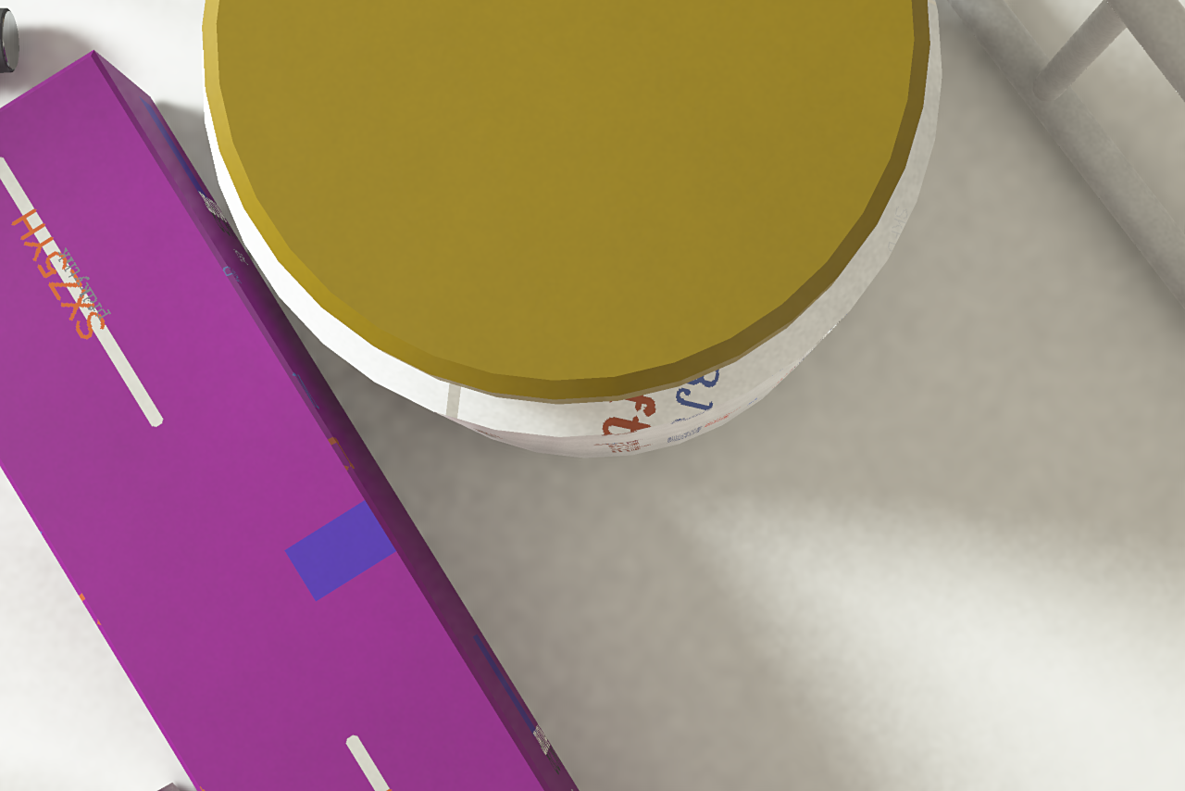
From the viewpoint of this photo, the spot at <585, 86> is 25.6 centimeters away.
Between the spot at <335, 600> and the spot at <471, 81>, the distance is 10.7 centimeters.
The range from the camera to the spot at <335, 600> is 33.9 centimeters.
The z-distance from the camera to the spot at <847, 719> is 37.7 centimeters.
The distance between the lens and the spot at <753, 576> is 37.8 centimeters.
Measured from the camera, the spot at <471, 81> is 25.7 centimeters away.
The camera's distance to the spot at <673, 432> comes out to 31.1 centimeters.
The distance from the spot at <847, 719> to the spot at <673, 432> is 8.7 centimeters.
